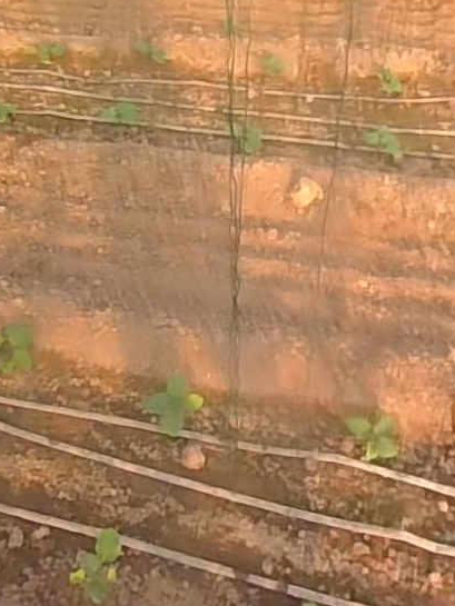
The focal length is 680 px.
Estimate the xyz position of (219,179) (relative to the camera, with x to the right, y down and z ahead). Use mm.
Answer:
(-36, -476, 2584)

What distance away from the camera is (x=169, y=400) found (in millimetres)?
1945

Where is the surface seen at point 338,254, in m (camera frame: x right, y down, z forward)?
(0.379, -0.176, 2.408)

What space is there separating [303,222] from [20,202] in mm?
1076

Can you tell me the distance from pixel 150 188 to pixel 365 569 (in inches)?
60.89

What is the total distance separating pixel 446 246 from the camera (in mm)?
2450

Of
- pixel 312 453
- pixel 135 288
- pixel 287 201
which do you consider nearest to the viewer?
pixel 312 453

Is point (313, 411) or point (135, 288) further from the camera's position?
point (135, 288)

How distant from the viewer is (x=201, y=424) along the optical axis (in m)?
1.939

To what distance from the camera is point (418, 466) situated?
1.901m

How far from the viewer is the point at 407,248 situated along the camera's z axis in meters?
2.433

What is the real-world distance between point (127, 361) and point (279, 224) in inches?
31.95

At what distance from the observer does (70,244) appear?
2.435m

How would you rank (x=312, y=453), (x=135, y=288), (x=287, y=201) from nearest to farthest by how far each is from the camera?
(x=312, y=453) < (x=135, y=288) < (x=287, y=201)

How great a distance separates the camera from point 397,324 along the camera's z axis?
2.205 metres

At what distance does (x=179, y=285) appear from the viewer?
7.548 feet

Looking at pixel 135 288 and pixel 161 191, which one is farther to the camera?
pixel 161 191

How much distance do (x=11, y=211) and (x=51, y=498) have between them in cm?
117.7

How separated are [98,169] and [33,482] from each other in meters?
1.301

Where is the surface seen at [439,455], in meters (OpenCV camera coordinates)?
(0.560, 0.403, 1.906)

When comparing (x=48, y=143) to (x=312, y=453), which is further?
(x=48, y=143)

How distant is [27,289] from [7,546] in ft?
2.719

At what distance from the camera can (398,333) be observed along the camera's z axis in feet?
7.186
